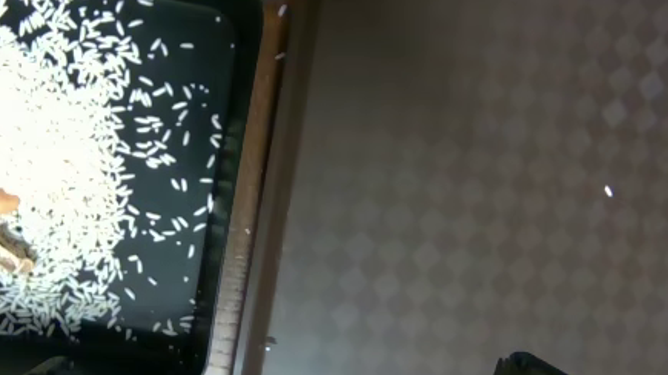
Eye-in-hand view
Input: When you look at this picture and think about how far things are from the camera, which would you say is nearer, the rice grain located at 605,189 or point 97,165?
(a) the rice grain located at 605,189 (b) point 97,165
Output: b
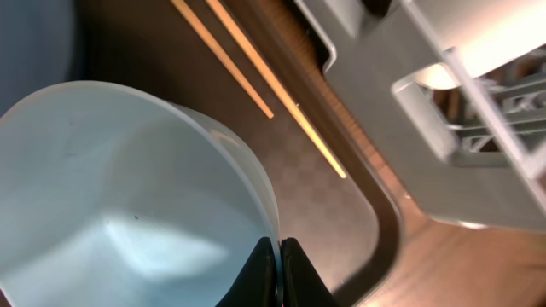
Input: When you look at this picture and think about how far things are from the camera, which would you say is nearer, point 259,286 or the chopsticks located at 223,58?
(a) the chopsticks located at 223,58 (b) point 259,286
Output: b
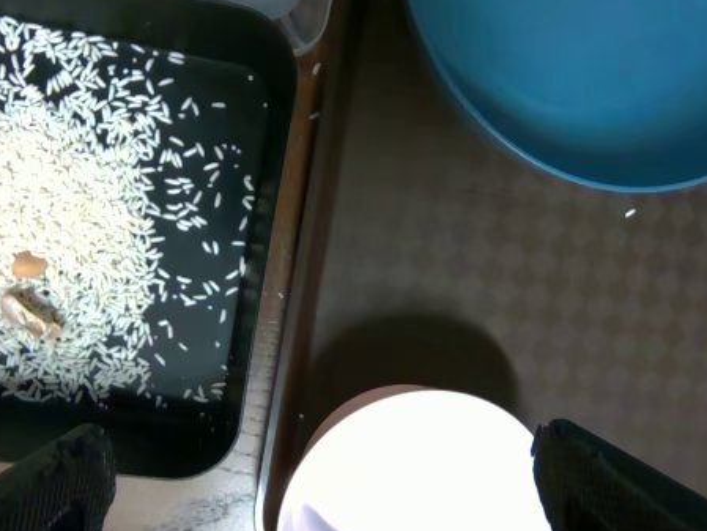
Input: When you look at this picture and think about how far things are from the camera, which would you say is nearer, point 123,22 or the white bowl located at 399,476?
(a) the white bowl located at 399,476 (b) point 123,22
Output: b
